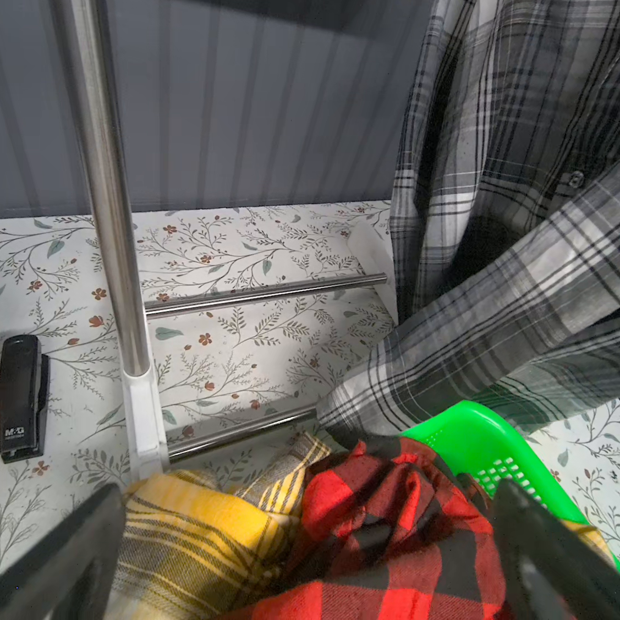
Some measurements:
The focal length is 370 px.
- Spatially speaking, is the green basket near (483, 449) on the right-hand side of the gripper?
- Yes
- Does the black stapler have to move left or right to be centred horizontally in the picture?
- Right
